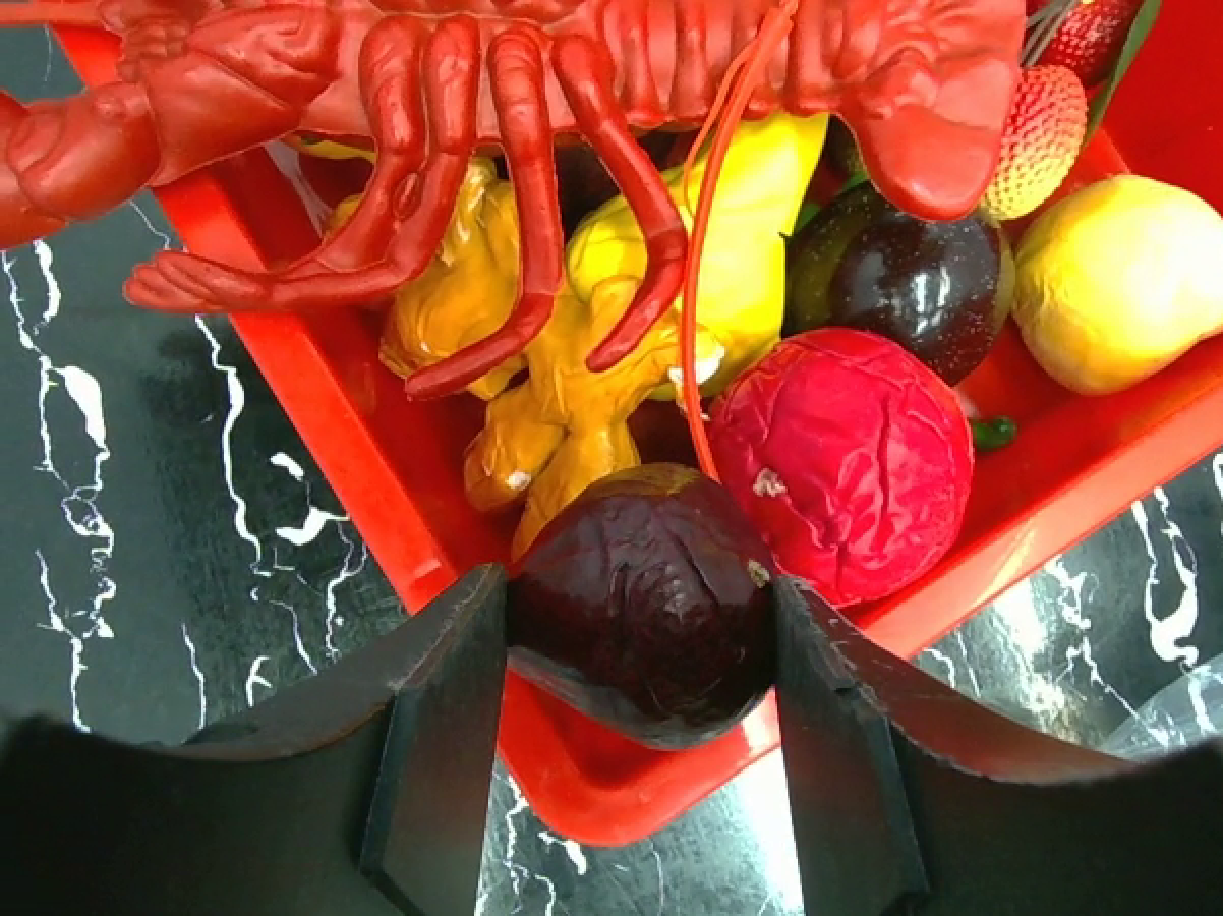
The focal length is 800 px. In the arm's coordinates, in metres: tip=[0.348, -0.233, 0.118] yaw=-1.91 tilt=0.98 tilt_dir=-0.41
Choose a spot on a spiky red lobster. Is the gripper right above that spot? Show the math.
Spiky red lobster: pixel (440, 80)
Where the gripper would land: (644, 598)
Error right in the image ≈ -0.043 m
Error up in the image ≈ 0.104 m
Image right, in the arm's axes = (cos(yaw), sin(yaw)) = (cos(-1.91), sin(-1.91)) = (-0.333, -0.943)
Image up, in the arm's axes = (-sin(yaw), cos(yaw)) = (0.943, -0.333)
Move = error right * image right + error up * image up = -0.043 * (-0.333, -0.943) + 0.104 * (0.943, -0.333) = (0.112, 0.006) m
New position = tip + move = (0.348, -0.233) + (0.112, 0.006) = (0.460, -0.227) m
Distance to move = sqrt(0.112^2 + 0.006^2) = 0.112 m
Lined up (within 0.02 m)? 0.112 >= 0.02, so no
